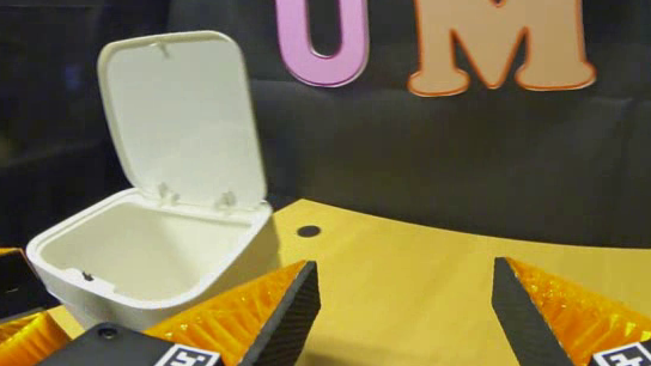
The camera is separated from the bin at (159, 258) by 15.2 inches.
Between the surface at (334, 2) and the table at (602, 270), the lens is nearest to the table at (602, 270).
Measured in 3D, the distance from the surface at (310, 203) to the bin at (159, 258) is 24.7 inches.
